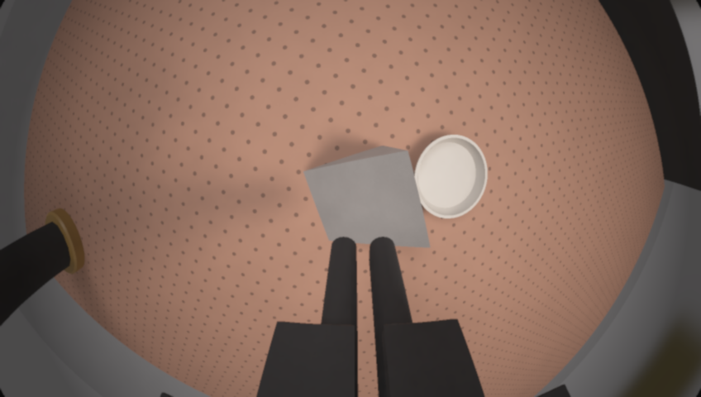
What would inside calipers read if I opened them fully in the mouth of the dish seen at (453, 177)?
6.5 centimeters
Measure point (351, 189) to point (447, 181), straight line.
8.8 centimeters
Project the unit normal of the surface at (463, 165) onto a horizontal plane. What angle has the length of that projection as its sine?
0°
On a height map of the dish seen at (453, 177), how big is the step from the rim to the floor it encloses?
0.9 centimeters
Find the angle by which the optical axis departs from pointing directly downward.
15°
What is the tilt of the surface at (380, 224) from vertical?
46°
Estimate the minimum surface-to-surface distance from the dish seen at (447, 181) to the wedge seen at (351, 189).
1.3 centimeters
